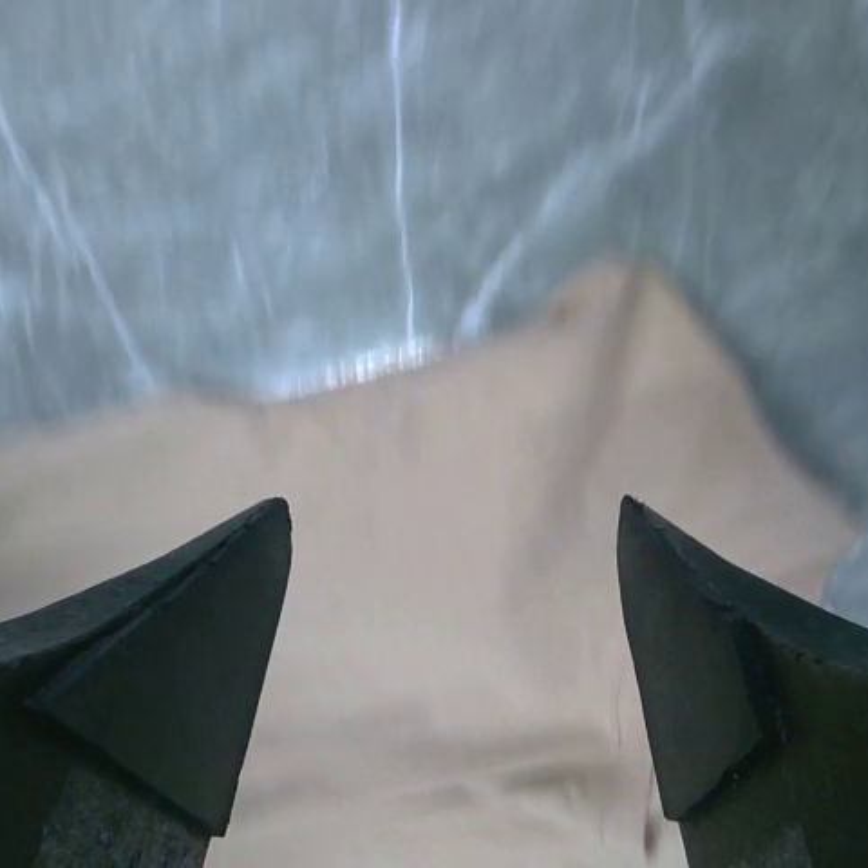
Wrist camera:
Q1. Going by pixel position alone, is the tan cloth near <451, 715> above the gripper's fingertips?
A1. no

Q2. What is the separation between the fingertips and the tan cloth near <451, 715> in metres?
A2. around 0.20 metres

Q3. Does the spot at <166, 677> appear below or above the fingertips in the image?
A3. below

